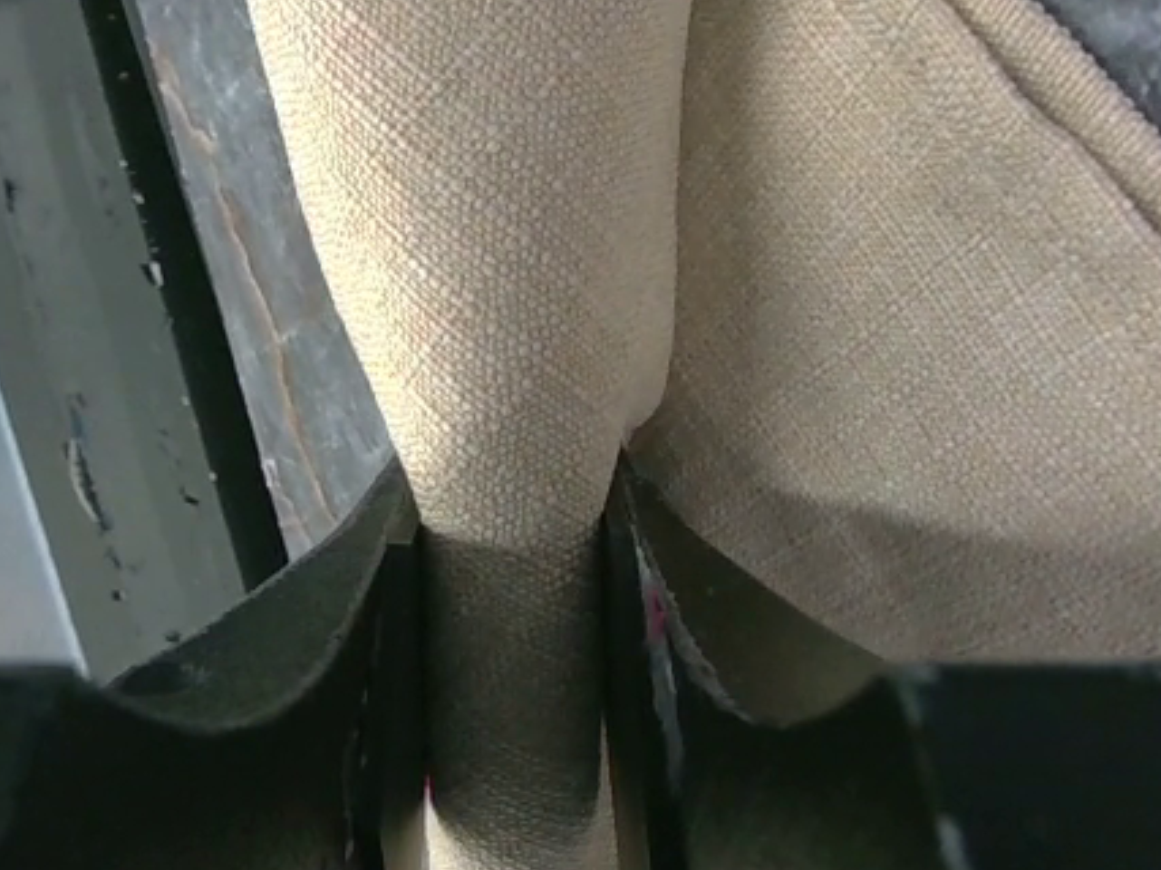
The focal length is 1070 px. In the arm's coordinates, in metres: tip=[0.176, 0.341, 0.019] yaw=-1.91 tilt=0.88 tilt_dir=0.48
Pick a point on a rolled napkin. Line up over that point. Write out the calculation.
Rolled napkin: pixel (485, 194)
Where the gripper would land: (574, 452)
Offset right in the image ≈ 0.021 m (measured in the arm's xy plane; from this camera angle, the point appears left of the landing spot)
Offset up in the image ≈ 0.047 m
Image right, in the arm's axes = (cos(yaw), sin(yaw)) = (cos(-1.91), sin(-1.91)) = (-0.333, -0.943)
Image up, in the arm's axes = (-sin(yaw), cos(yaw)) = (0.943, -0.333)
Move = offset right · image right + offset up · image up = 0.021 · (-0.333, -0.943) + 0.047 · (0.943, -0.333) = (0.037, -0.035) m
Goal = tip + move = (0.176, 0.341) + (0.037, -0.035) = (0.213, 0.306) m
Distance to move = √(0.037² + (-0.035)²) = 0.051 m
Lined up already (within 0.02 m)? 0.051 ≥ 0.02, so no
